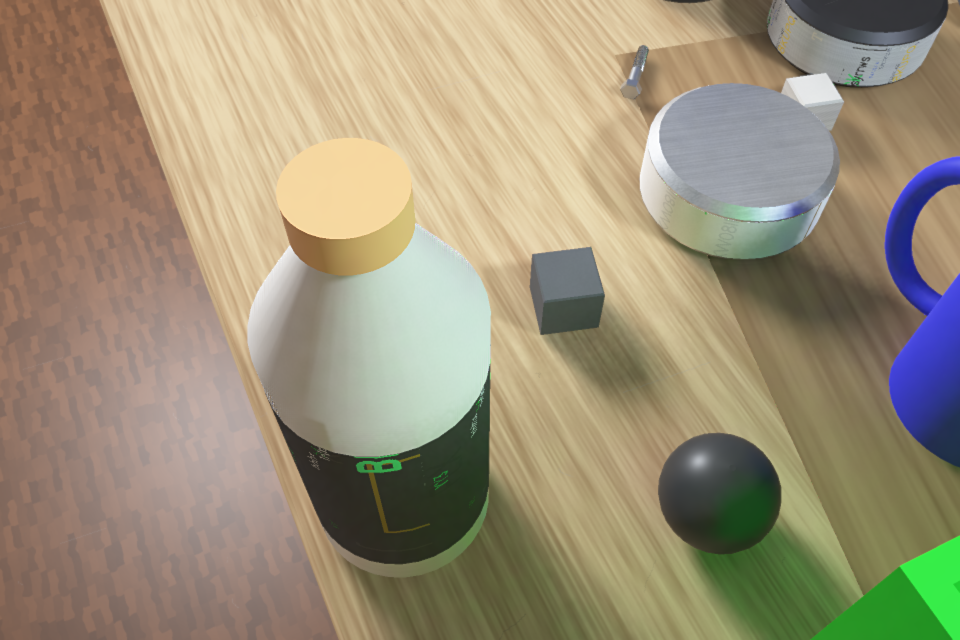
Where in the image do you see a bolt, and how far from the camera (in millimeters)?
[633,80], 455 millimeters

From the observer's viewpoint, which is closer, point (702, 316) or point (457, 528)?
point (457, 528)

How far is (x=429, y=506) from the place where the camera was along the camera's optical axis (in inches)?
10.76

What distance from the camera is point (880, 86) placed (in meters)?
0.465

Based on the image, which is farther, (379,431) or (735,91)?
(735,91)

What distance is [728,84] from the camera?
41.5cm

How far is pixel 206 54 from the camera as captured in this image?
1.580 ft

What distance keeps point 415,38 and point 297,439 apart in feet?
1.016

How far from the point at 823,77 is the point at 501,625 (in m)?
0.307

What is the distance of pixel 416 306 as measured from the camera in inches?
8.40

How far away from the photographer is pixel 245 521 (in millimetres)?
1222

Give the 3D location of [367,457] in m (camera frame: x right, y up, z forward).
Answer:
(-0.030, -0.037, 0.236)

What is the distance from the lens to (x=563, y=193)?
16.73 inches

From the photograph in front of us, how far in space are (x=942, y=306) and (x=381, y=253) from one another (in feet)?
0.761

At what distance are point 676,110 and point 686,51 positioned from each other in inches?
3.66

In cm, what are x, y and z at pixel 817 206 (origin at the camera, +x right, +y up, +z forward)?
(14.5, 4.9, 38.1)

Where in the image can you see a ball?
(719, 493)

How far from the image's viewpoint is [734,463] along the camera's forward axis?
0.300 m

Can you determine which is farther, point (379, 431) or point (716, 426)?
point (716, 426)
